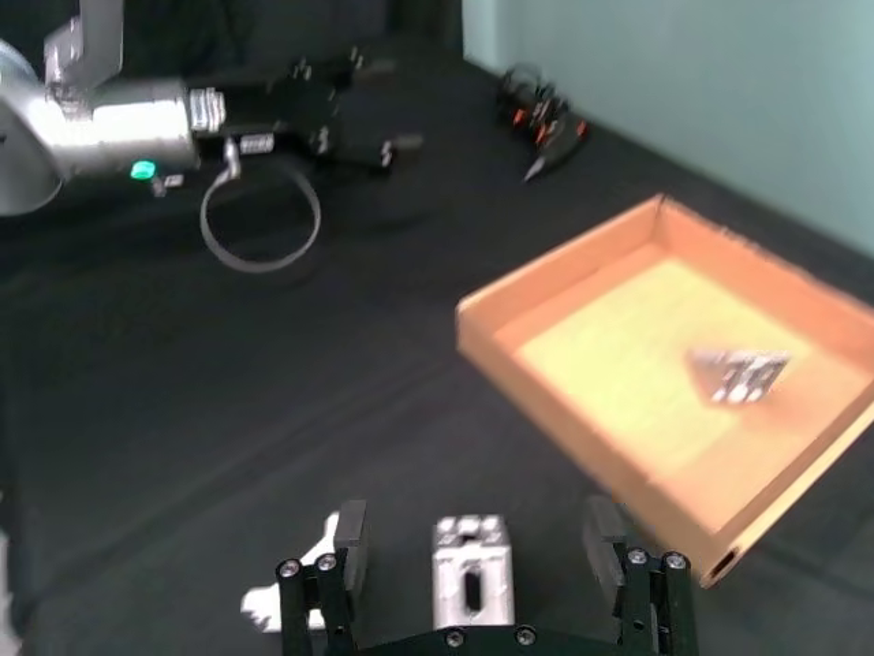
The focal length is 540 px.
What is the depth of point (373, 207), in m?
0.486
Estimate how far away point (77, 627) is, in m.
0.253
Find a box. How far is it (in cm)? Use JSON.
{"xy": [583, 335], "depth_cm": 37.2}
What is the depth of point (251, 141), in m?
0.355
